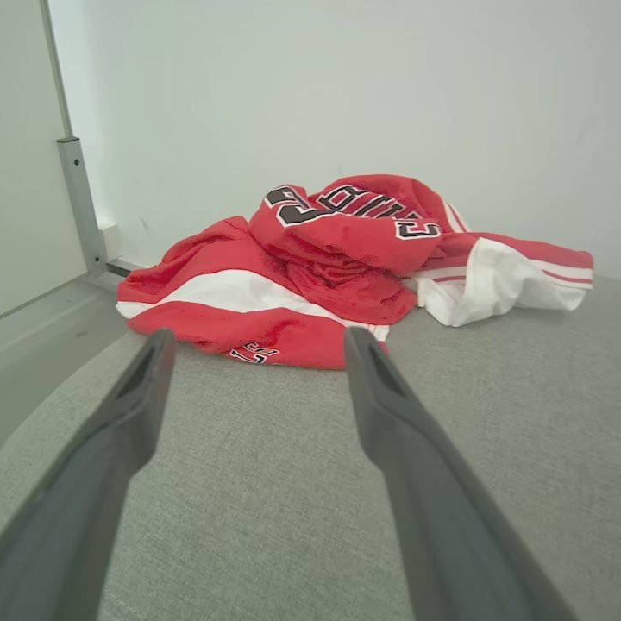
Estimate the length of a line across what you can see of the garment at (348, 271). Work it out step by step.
True span ≈ 40.1 cm
Edge pixels: (118, 300), (556, 246)
Span in the image = √((556 − 118)² + (300 − 246)²) = 441 px
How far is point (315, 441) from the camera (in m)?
0.261
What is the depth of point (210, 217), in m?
0.900
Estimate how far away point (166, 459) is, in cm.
26.0
